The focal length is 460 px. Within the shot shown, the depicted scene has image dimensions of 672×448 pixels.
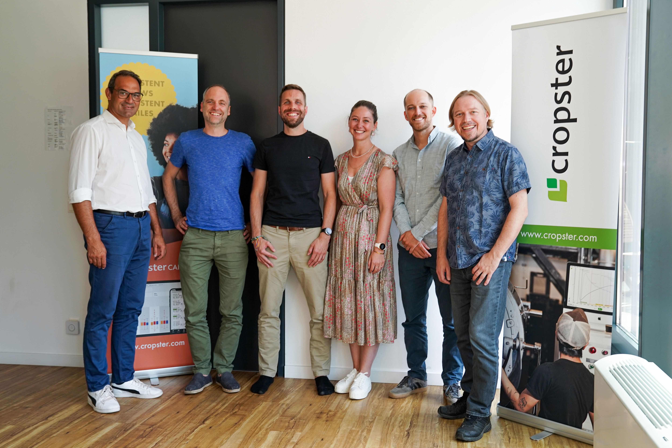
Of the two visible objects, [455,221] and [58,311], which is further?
[58,311]

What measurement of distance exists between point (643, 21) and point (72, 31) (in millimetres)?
3654

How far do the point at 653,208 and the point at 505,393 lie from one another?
1.21 meters

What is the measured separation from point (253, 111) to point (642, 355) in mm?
2778

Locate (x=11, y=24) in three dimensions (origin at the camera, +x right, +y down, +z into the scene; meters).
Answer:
(-2.38, -1.46, 3.34)

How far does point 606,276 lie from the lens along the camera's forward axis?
7.20 feet

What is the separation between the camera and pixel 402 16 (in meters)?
3.04

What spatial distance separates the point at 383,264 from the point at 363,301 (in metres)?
0.26

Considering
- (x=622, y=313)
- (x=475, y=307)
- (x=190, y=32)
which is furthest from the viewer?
(x=190, y=32)

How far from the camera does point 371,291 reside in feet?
9.22

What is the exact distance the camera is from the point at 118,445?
2.21 m

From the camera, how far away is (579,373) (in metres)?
2.25

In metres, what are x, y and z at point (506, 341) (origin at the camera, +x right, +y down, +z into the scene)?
(0.93, 0.64, 2.48)

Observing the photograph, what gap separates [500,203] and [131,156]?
6.89 ft

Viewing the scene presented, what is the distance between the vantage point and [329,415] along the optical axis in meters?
2.56

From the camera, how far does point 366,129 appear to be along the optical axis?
2.82 metres

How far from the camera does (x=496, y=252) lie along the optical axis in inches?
86.5

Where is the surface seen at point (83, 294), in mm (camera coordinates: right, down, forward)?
(-1876, 522, 3377)

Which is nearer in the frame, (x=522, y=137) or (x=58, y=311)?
(x=522, y=137)

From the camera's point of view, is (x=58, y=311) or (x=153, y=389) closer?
(x=153, y=389)

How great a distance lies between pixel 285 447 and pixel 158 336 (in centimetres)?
140

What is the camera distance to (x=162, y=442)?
225 cm

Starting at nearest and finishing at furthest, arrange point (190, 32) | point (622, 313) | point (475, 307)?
point (475, 307)
point (622, 313)
point (190, 32)
